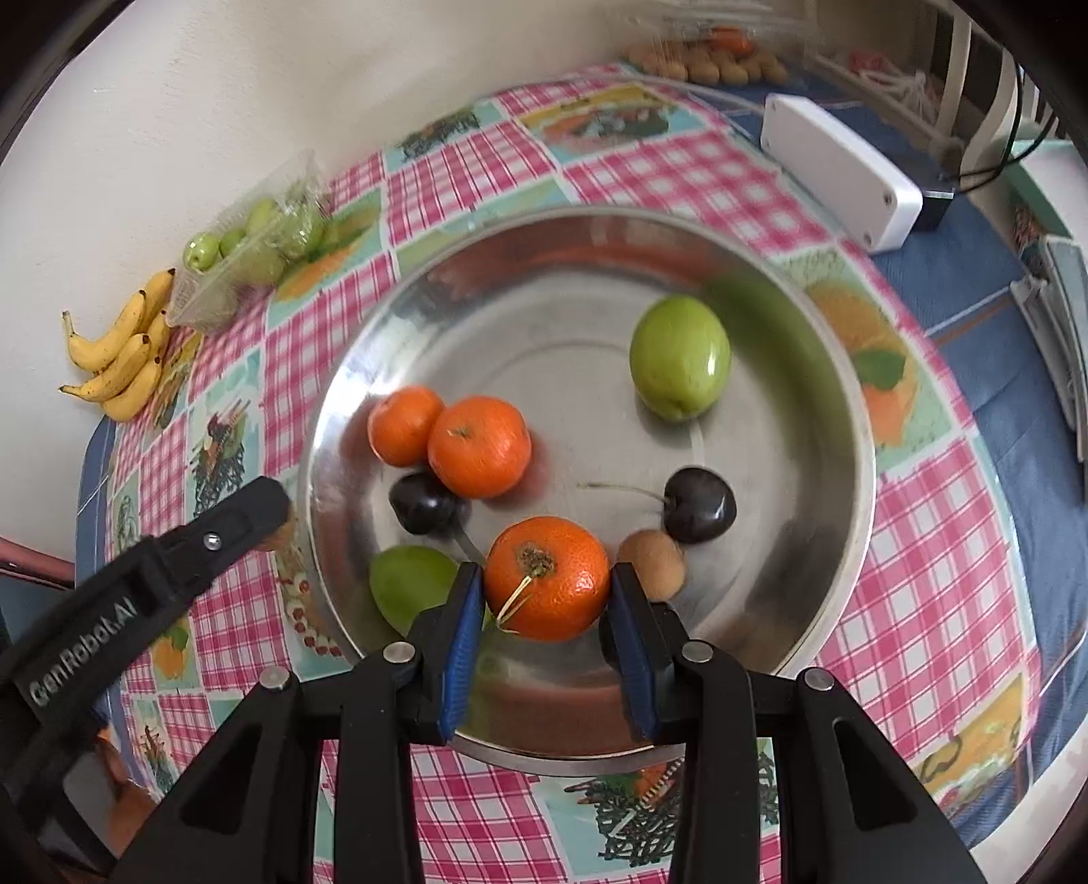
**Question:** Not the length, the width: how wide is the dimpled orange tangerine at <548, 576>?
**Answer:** 1.3 inches.

